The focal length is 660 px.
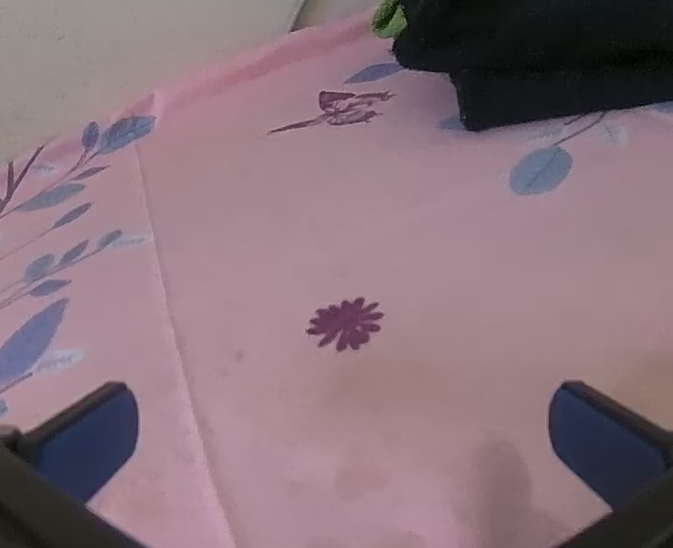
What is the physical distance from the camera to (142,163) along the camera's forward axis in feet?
1.305

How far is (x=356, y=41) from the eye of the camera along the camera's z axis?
0.477 m

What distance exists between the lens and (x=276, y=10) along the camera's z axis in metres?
0.462

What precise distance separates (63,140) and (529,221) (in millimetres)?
340

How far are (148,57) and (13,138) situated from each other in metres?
0.115

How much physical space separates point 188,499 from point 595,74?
27.4cm

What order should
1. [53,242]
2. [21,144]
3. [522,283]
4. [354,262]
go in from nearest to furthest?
[522,283] → [354,262] → [53,242] → [21,144]

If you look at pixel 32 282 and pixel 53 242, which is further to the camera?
pixel 53 242

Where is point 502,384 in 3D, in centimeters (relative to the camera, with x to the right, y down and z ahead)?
(4.9, 3.3, 19.0)

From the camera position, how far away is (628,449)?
0.098 m

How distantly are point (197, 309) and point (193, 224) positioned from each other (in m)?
0.071

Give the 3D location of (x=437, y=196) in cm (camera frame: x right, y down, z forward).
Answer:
(4.4, -3.3, 28.1)

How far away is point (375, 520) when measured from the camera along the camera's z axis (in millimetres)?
163

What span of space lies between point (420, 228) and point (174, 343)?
0.354 ft

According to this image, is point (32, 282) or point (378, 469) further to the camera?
point (32, 282)

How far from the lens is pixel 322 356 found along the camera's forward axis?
21.9 cm

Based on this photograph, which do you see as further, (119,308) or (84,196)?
(84,196)

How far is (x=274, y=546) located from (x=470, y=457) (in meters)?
0.058

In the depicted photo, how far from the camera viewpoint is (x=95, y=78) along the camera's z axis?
43.2cm

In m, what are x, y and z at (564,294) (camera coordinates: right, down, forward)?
(0.077, 0.008, 0.213)

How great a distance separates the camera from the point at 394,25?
0.409m

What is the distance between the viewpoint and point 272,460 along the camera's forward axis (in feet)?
0.613

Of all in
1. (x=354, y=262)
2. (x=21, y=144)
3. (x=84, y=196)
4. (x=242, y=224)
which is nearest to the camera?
(x=354, y=262)
